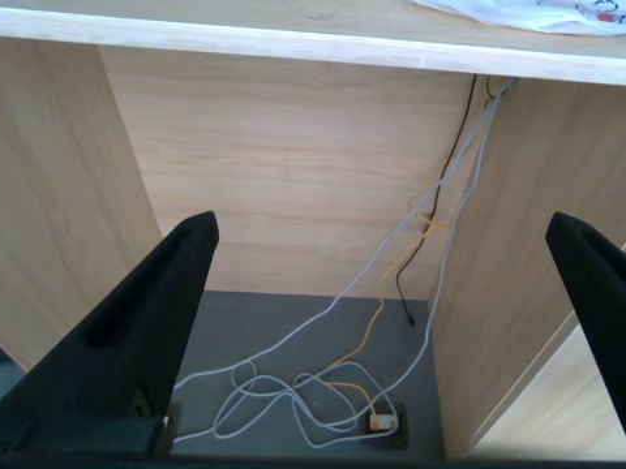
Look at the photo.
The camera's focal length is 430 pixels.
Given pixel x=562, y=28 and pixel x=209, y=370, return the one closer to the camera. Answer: pixel x=562, y=28
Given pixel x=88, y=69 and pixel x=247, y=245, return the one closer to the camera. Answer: pixel x=88, y=69
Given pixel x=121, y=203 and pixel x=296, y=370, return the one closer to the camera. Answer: pixel x=121, y=203
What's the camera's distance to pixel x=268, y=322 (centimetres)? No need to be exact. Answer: 124 centimeters
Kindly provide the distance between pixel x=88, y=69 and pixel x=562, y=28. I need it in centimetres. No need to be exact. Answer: 77 centimeters
